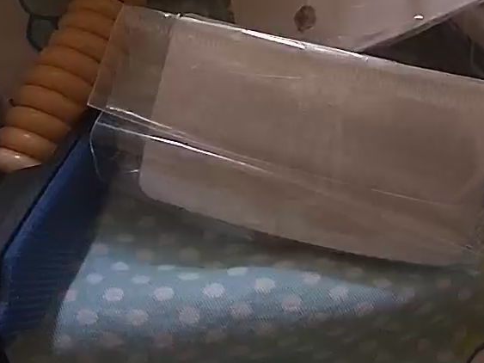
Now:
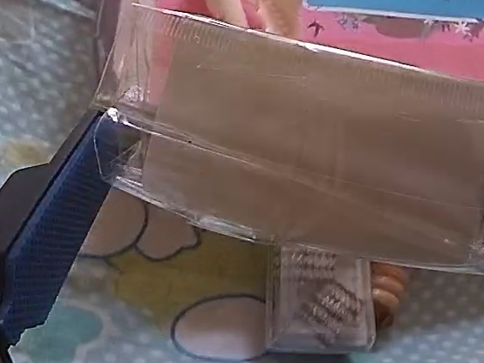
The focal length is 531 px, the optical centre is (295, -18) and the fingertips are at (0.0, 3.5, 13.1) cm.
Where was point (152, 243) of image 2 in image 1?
out of view
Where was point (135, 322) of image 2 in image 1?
out of view
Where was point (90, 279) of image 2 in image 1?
out of view
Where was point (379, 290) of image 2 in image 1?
[6, 151]
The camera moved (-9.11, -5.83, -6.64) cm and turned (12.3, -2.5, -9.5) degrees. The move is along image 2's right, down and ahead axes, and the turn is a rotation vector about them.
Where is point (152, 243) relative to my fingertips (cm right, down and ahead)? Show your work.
Match in image 1: out of view, so can't triangulate
Depth by eye ≈ 16.0 cm
Right of the camera ≈ -4.8 cm
Down from the camera ≈ 8.9 cm
Offset = (right, down, depth) − fingertips = (-4.8, 8.9, 16.0) − (0.0, 3.5, 13.1) = (-4.8, 5.4, 2.9) cm
Between the fingers? no
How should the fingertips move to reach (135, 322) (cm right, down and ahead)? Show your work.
Match in image 1: out of view, so can't triangulate
Depth by eye ≈ 13.8 cm
Right of the camera ≈ -5.1 cm
Down from the camera ≈ 10.8 cm
Offset = (right, down, depth) − fingertips = (-5.1, 10.8, 13.8) − (0.0, 3.5, 13.1) = (-5.1, 7.3, 0.7) cm
Between the fingers? no
